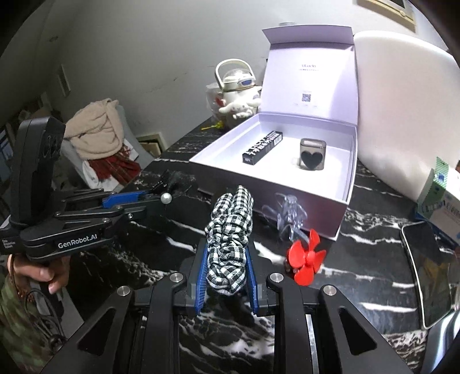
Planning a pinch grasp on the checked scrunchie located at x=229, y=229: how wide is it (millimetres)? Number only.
28
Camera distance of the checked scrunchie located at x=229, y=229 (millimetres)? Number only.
116
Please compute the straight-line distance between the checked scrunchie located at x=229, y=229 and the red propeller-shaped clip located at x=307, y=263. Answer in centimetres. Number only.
8.5
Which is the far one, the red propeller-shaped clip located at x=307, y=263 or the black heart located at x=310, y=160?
black heart
